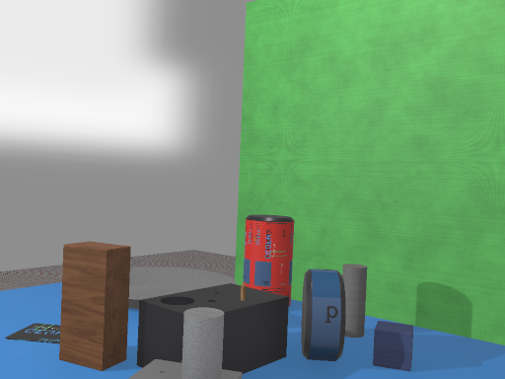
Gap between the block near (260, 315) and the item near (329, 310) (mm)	15 millimetres
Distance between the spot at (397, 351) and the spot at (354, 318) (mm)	93 millimetres
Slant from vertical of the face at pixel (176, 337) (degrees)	0°
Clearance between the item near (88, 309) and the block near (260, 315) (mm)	15 millimetres
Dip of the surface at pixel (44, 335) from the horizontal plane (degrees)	0°
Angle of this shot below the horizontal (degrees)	1°
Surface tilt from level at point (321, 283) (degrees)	36°
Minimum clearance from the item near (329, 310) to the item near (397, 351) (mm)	31 millimetres
